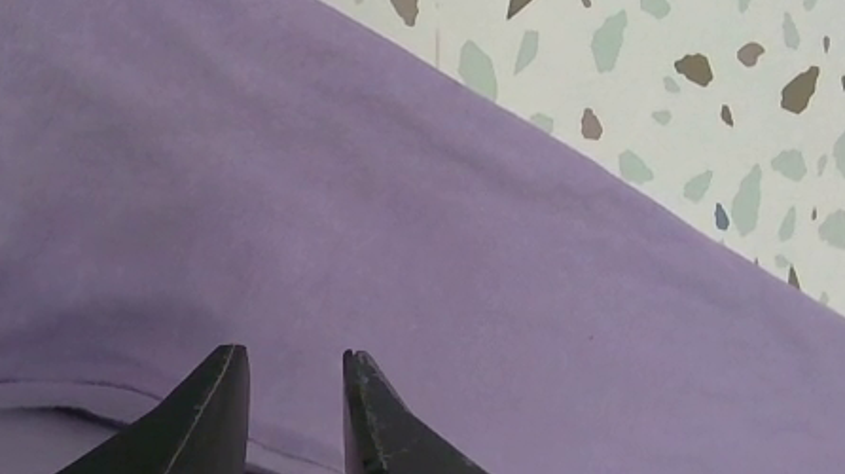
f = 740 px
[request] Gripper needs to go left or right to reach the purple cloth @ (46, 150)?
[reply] It's left for the purple cloth @ (46, 150).
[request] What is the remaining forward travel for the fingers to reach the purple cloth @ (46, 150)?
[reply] 2.2 inches in the pointing direction.
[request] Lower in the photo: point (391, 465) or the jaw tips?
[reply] In the photo, point (391, 465) appears lower than the jaw tips.
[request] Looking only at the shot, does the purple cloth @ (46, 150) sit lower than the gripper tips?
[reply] No.
